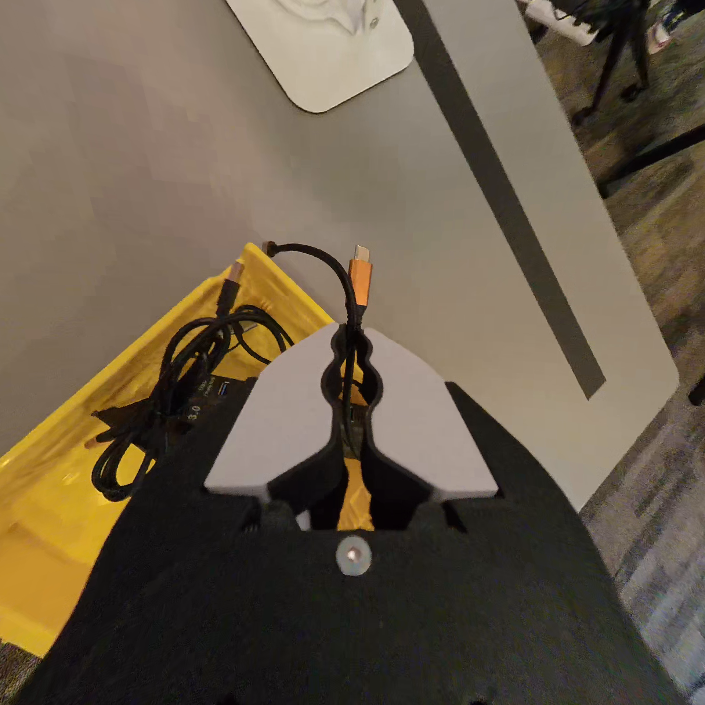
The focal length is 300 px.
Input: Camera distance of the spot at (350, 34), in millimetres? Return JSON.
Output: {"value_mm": 310}
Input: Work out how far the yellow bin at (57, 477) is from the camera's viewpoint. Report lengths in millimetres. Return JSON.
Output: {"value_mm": 234}
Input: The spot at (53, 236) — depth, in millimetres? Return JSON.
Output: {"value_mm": 239}
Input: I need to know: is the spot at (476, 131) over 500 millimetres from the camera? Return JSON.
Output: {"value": false}
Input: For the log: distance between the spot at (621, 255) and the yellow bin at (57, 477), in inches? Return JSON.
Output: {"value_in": 28.3}
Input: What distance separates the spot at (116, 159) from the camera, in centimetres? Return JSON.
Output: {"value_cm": 25.2}
